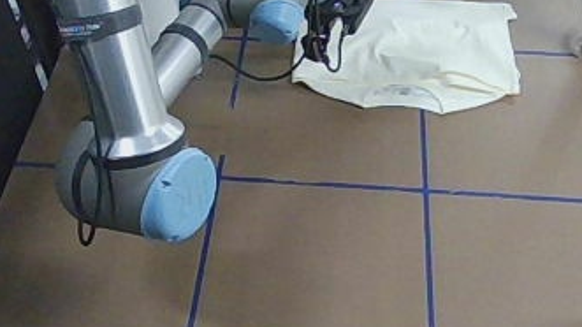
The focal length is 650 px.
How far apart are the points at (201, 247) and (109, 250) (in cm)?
16.3
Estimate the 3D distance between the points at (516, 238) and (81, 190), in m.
0.761
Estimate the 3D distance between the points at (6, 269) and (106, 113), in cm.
54.5
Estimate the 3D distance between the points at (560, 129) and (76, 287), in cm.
98.2
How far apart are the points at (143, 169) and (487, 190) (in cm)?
72.4
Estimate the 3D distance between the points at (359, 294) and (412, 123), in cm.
40.8
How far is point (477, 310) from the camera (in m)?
1.094
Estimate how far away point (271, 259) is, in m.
1.148
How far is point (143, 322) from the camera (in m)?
1.079
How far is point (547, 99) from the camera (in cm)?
137.6
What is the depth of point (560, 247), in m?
1.168
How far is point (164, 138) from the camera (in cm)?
75.5
